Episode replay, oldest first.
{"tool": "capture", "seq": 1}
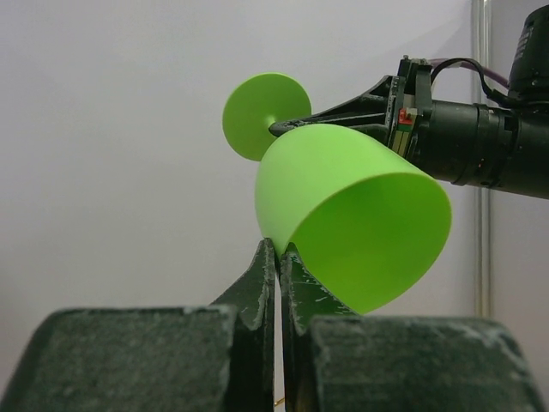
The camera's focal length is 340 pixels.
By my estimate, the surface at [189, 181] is 23.7 inches from the camera.
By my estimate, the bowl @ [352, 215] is 7.5 inches from the camera.
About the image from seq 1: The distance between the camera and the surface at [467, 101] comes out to 33.0 inches.
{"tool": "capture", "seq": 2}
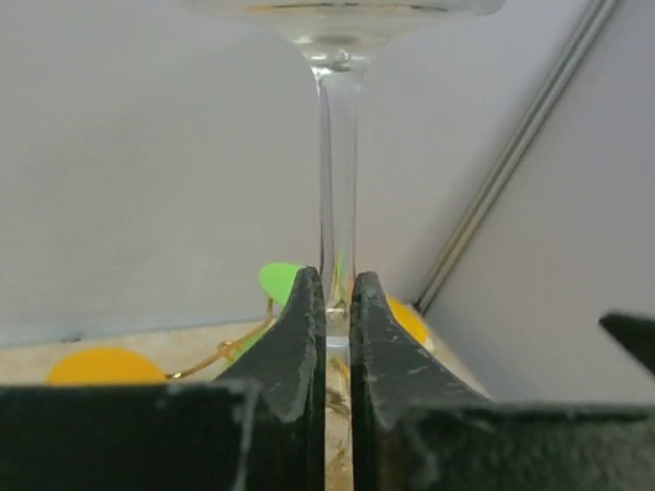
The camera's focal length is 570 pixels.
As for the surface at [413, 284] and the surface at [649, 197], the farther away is the surface at [413, 284].
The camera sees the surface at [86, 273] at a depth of 27.5 inches.
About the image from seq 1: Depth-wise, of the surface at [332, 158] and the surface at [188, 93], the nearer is the surface at [332, 158].
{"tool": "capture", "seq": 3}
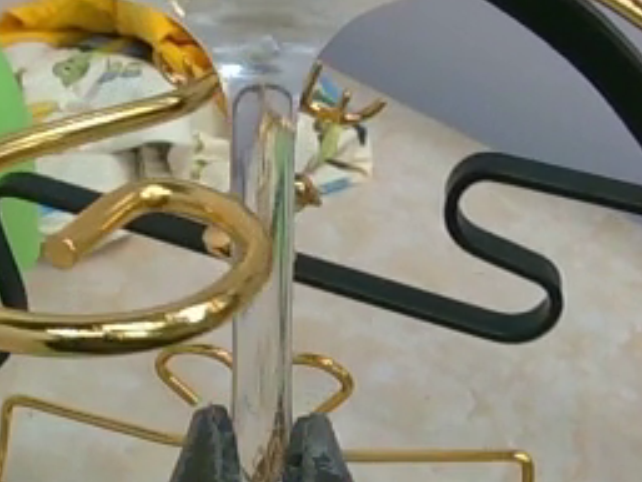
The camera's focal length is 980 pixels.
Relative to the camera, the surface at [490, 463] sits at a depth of 19.4 inches.
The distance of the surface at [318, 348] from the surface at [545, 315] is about 12.2 inches.
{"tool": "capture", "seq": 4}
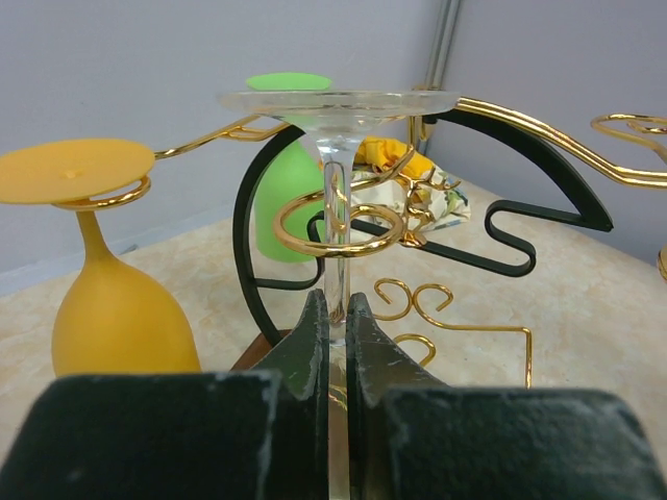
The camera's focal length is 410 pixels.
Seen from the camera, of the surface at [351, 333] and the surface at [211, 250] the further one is the surface at [211, 250].
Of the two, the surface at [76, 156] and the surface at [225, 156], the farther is the surface at [225, 156].
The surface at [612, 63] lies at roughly 24.8 inches from the camera.
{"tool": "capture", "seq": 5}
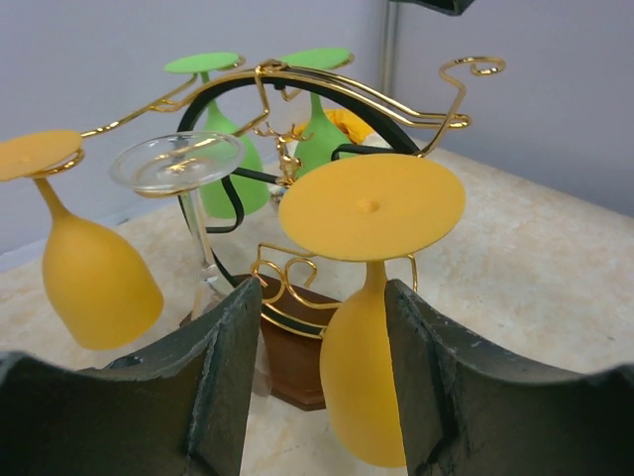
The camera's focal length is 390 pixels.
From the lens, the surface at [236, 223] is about 14.6 inches away.
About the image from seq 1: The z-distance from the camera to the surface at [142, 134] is 22.4 inches.
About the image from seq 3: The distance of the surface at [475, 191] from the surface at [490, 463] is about 11.0 inches.
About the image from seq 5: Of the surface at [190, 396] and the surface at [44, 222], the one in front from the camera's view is the surface at [190, 396].
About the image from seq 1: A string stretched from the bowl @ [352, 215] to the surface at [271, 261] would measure 3.4 inches.
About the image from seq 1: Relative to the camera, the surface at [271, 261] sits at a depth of 4.7 inches.
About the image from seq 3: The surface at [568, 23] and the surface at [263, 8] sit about 3.9 inches from each other.
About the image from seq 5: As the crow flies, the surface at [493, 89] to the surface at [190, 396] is 32.7 inches.
